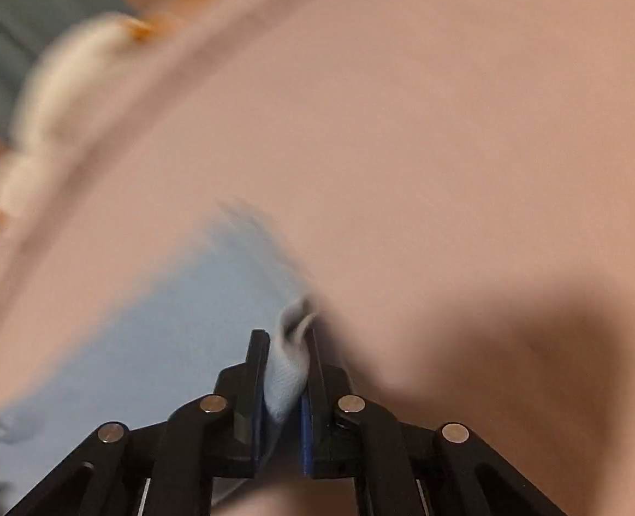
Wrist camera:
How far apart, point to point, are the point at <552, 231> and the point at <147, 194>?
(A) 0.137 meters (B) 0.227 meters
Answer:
(B)
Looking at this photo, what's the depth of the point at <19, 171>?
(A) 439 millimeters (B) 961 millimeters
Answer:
(A)
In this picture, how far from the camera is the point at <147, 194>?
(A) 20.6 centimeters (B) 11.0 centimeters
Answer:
(A)
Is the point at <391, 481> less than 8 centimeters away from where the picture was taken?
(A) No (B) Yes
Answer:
(B)
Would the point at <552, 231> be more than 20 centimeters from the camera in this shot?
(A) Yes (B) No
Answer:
(B)
